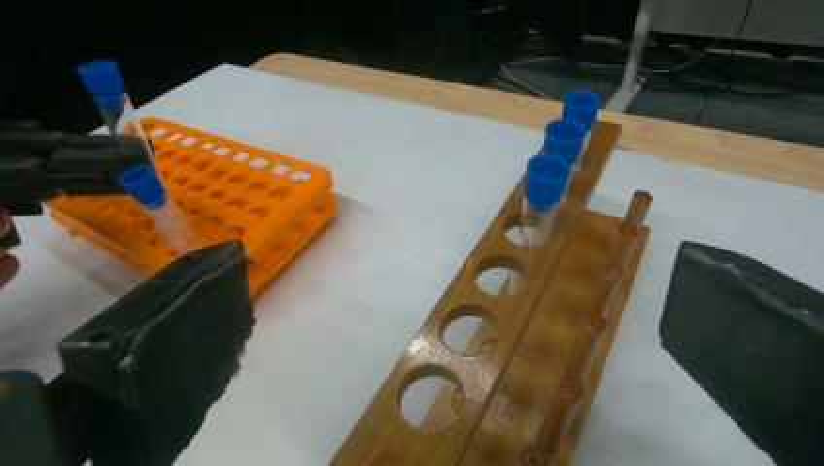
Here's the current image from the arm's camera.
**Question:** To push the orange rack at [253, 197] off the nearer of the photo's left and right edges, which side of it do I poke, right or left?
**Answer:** right

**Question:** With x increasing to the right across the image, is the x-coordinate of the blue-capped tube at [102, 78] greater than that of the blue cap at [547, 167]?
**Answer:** no

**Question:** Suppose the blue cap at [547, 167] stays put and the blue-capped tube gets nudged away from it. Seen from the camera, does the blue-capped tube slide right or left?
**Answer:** left

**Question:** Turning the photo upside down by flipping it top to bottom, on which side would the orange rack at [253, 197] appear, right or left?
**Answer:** left

